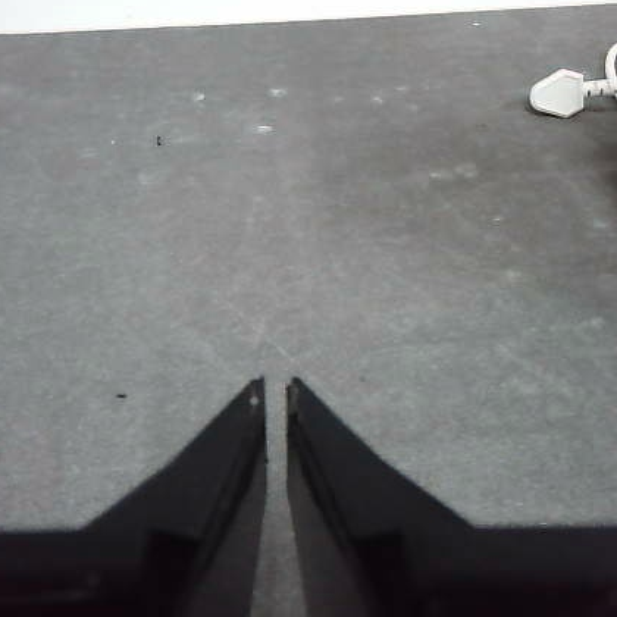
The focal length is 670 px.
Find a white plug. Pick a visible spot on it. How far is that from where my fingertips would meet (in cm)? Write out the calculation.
Where the fingertips would meet: at (275, 400), depth ≈ 13.3 cm
White plug: at (563, 90), depth ≈ 48.9 cm
Ahead = object depth - fingertip depth = 48.9 - 13.3 = 35.6 cm
Right of the fingertips ≈ 21.0 cm
Down from the fingertips ≈ -15.5 cm
Total distance = √(ahead² + right² + down²) = √(35.6² + 21.0² + (-15.5)²) = 44.1 cm
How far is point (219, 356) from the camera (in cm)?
29.5
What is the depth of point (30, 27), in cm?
69.0
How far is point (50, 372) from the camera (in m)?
0.289
